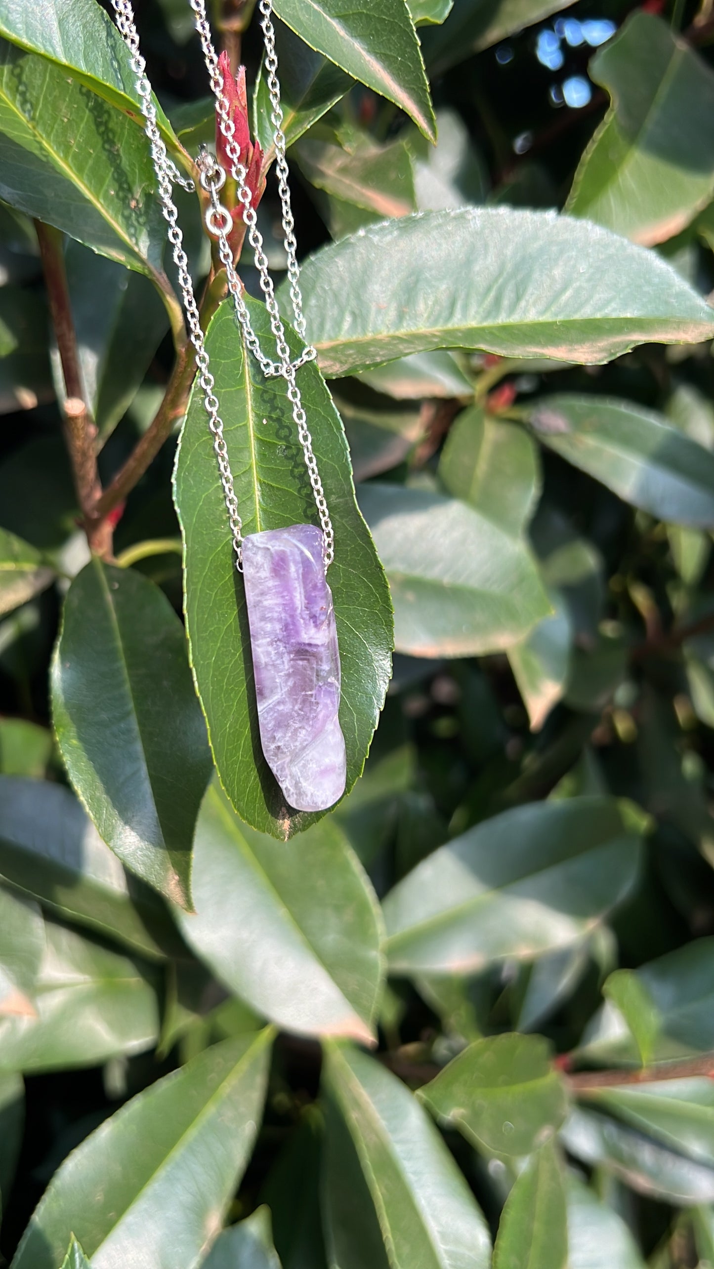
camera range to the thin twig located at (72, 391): 19.6 centimeters
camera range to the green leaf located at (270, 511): 16.4 centimeters
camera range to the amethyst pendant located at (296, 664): 16.6 centimeters
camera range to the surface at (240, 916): 21.7 centimeters
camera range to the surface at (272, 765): 16.6 centimeters
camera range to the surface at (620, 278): 17.5 centimeters
